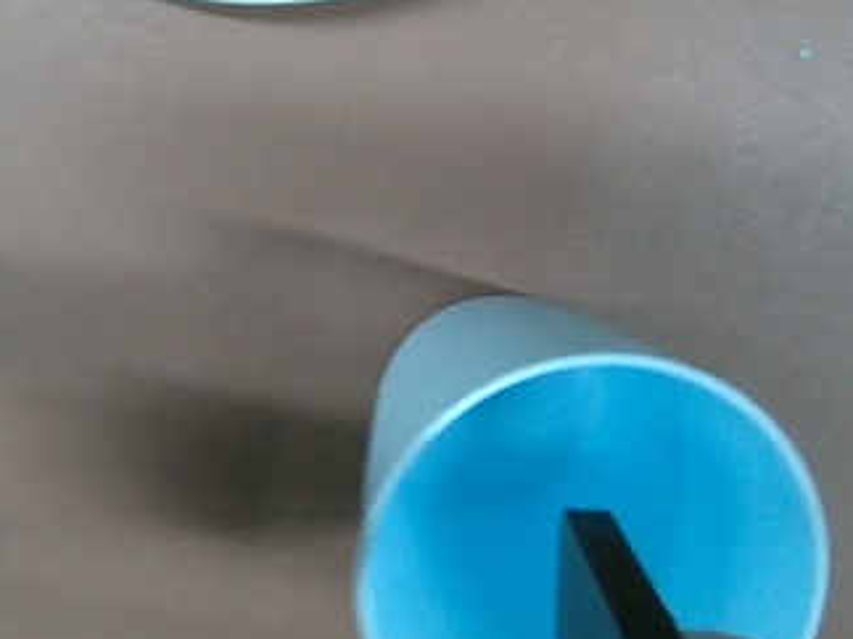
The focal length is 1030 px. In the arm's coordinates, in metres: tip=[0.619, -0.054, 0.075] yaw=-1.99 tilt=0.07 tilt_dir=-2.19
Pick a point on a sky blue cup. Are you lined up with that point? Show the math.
Sky blue cup: at (521, 415)
Where the gripper would land: (256, 405)
Offset right in the picture ~ 0.064 m
Offset up in the picture ~ -0.006 m
Picture right, in the arm's axes = (cos(yaw), sin(yaw)) = (cos(-1.99), sin(-1.99)) = (-0.407, -0.913)
Picture up, in the arm's axes = (-sin(yaw), cos(yaw)) = (0.913, -0.407)
Move = offset right * picture right + offset up * picture up = 0.064 * (-0.407, -0.913) + (-0.006) * (0.913, -0.407) = (-0.032, -0.056) m
Target = tip + move = (0.619, -0.054) + (-0.032, -0.056) = (0.587, -0.110) m
Length of the move = sqrt((-0.032)**2 + (-0.056)**2) = 0.064 m
Lined up (within 0.02 m)? 0.064 >= 0.02, so no
